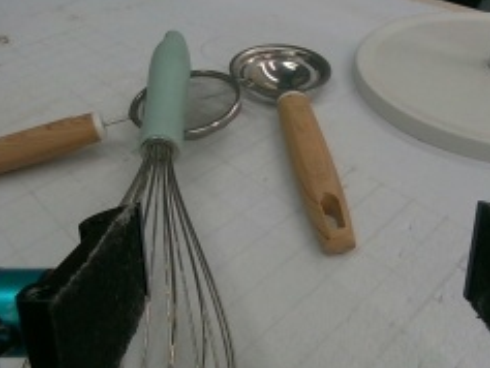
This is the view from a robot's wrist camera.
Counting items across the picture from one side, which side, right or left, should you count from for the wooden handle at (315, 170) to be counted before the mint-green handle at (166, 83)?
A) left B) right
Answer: B
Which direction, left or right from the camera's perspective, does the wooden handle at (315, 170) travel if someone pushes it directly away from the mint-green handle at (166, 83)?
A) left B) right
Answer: B
